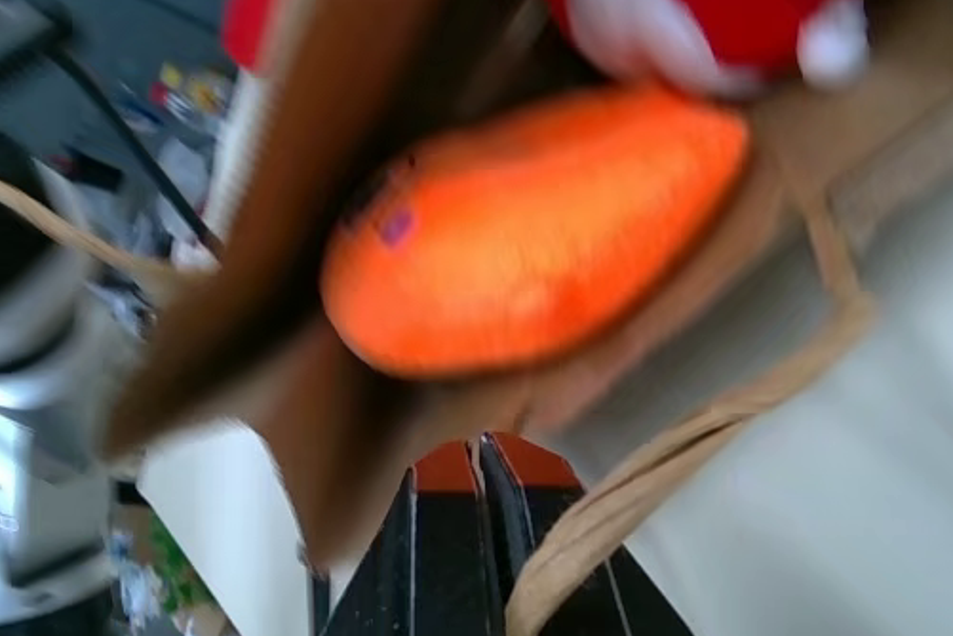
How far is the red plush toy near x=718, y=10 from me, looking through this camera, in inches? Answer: It's 5.8 inches away.
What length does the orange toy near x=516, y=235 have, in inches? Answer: My estimate is 3.8 inches.
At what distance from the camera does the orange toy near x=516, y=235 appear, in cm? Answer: It's about 16.0 centimetres away.
